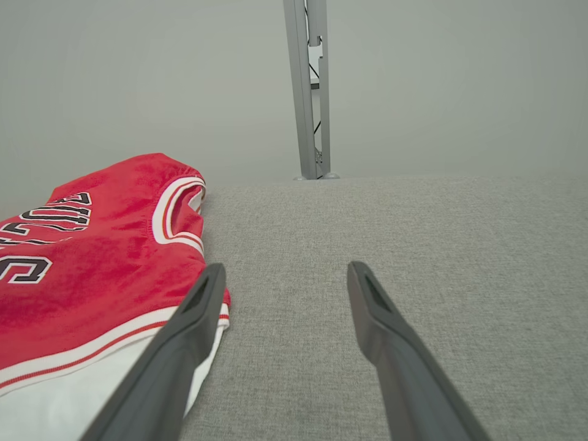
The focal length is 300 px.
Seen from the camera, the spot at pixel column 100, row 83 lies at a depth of 0.60 m.
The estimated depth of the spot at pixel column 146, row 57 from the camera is 0.57 m.
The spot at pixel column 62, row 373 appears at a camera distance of 0.17 m.
